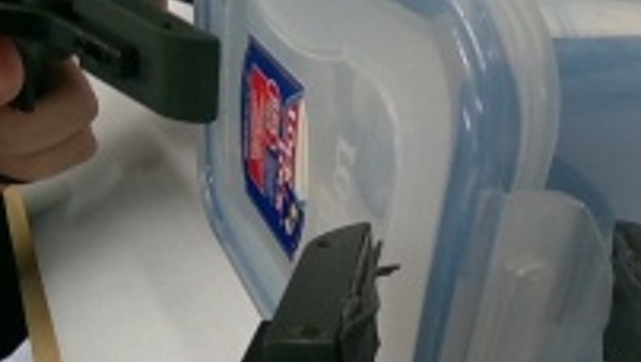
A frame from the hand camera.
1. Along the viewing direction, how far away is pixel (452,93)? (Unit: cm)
around 8.3 cm
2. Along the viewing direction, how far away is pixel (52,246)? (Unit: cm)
around 31.8 cm
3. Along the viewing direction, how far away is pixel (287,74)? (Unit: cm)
around 14.9 cm
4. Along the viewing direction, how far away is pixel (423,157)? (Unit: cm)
around 9.0 cm
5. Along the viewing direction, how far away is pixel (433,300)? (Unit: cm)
around 8.9 cm
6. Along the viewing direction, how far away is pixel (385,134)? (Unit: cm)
around 9.9 cm
